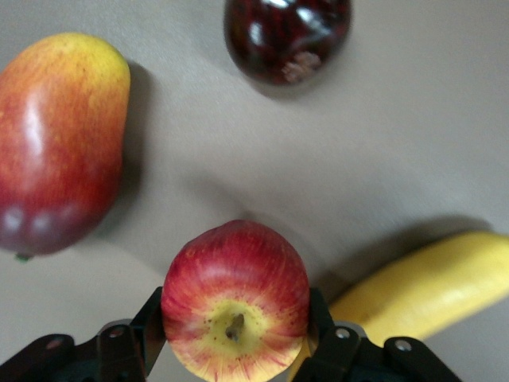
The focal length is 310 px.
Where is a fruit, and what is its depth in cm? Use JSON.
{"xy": [64, 89], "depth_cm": 13.9}
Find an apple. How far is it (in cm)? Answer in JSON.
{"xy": [235, 296], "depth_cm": 12.5}
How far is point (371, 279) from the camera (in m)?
0.194
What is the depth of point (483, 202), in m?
0.195
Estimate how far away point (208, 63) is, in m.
0.183
